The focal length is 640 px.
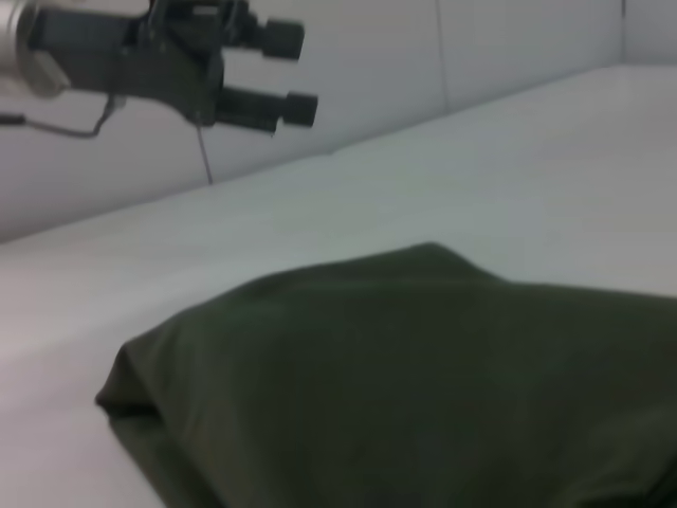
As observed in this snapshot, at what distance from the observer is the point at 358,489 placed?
0.855 ft

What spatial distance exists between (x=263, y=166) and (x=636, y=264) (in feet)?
1.75

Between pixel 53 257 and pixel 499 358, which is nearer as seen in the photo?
pixel 499 358

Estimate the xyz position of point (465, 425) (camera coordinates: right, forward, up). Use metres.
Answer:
(0.054, 0.288, -0.076)

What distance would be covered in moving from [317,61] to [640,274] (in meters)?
0.56

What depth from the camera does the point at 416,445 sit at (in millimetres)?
281

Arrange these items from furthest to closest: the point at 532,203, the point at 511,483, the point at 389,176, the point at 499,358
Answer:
the point at 389,176 → the point at 532,203 → the point at 499,358 → the point at 511,483

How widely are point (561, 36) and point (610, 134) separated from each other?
408mm

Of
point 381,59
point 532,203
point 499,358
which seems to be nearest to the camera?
point 499,358

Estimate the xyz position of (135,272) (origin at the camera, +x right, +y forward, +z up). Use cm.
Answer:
(-18.1, 55.8, -1.3)

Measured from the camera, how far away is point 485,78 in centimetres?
101.2

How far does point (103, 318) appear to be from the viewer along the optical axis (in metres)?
0.48

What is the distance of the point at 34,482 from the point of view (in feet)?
1.01

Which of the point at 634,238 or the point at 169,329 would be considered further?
the point at 634,238

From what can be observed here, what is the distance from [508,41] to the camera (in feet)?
3.33

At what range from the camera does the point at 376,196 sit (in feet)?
2.14

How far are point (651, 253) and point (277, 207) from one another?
0.36 metres

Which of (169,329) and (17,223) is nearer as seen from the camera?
(169,329)

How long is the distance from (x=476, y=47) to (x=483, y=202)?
491mm

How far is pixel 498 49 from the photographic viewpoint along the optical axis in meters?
1.01

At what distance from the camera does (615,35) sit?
1124 mm

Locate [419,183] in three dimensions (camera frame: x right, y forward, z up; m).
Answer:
(0.078, 0.672, 0.077)
